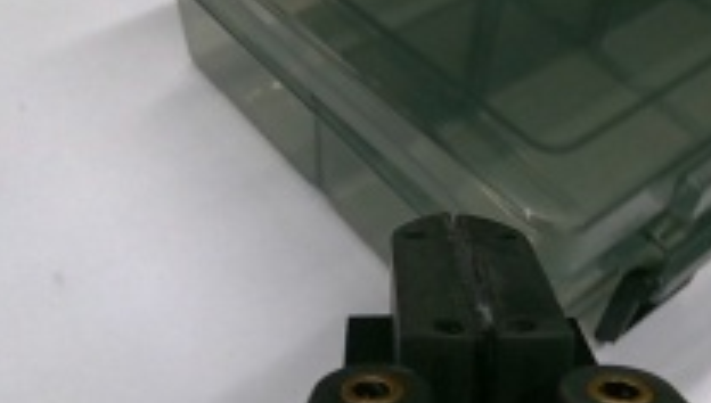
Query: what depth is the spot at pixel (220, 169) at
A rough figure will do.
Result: 19 centimeters.
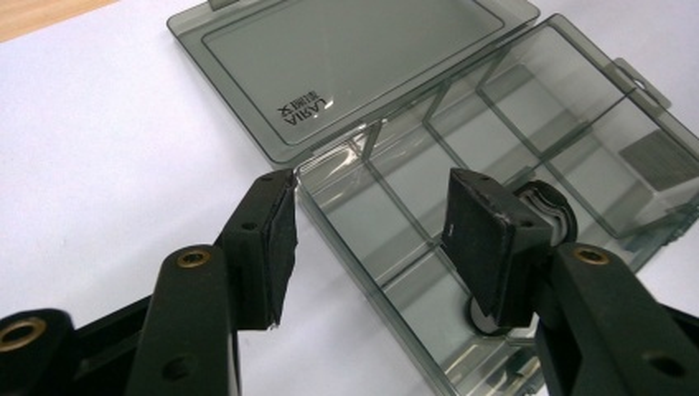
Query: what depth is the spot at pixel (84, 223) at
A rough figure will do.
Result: 18 centimeters.
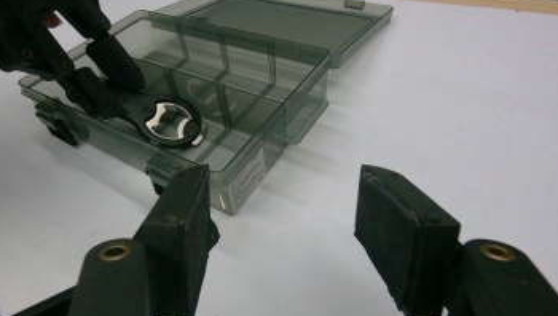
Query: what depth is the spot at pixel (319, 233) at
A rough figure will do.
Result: 19 centimeters.
